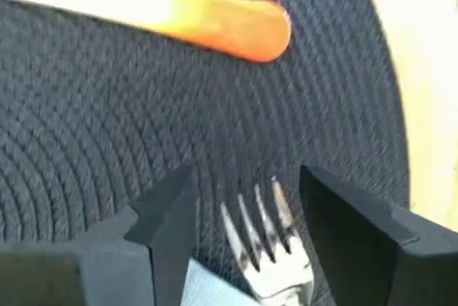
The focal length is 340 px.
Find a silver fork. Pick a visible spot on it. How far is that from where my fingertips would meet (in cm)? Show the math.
Where the fingertips would meet: at (254, 181), depth ≈ 11.0 cm
Silver fork: at (281, 279), depth ≈ 13.6 cm
Forward = object depth - fingertip depth = 13.6 - 11.0 = 2.6 cm
Right of the fingertips ≈ 1.4 cm
Down from the fingertips ≈ 4.5 cm
Distance = √(forward² + right² + down²) = √(2.6² + 1.4² + 4.5²) = 5.4 cm
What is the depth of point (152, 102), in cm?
13.1
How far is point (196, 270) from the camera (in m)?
0.128
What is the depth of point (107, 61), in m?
0.126
